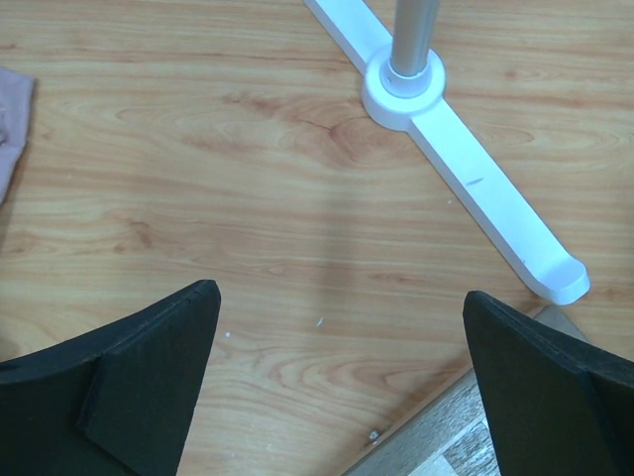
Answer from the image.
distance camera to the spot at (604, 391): 7cm
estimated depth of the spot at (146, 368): 10cm
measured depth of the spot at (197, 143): 33cm
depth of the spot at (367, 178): 31cm
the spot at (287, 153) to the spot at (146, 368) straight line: 24cm
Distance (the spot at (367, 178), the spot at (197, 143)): 13cm
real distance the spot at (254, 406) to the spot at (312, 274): 10cm
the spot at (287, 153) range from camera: 32cm
